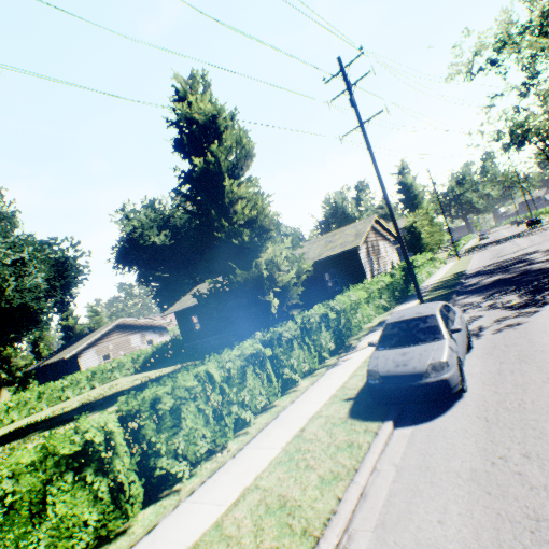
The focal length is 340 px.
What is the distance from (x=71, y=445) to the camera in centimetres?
562

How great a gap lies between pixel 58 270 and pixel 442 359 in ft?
149

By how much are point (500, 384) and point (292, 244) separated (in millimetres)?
17650

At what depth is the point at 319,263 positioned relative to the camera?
25879mm

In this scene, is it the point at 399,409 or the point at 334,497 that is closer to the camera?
the point at 334,497

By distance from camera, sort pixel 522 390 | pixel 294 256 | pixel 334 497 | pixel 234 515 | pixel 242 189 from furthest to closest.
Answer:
1. pixel 294 256
2. pixel 242 189
3. pixel 522 390
4. pixel 234 515
5. pixel 334 497

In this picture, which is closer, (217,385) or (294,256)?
(217,385)

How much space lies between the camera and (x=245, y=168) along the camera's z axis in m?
25.5

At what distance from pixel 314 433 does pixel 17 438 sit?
19.2m

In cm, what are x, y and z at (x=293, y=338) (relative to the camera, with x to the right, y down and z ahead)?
(66, 225, 1205)

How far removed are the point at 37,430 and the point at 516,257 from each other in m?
34.9

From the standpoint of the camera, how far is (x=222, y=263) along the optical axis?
78.7ft

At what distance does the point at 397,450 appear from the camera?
592 centimetres

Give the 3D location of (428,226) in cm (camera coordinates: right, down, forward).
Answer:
(1573, -487, 3550)

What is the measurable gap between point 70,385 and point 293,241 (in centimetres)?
2267

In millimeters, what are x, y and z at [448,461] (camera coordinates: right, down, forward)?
(2632, 2831, 5200)

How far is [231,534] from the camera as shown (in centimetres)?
488

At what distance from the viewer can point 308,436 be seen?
727 centimetres

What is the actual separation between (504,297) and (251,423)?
12418 mm

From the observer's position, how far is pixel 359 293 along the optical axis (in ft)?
58.7

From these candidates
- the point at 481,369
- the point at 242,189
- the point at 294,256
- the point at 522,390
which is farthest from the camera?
the point at 294,256

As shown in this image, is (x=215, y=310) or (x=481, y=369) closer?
(x=481, y=369)

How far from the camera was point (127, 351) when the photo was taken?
3744cm
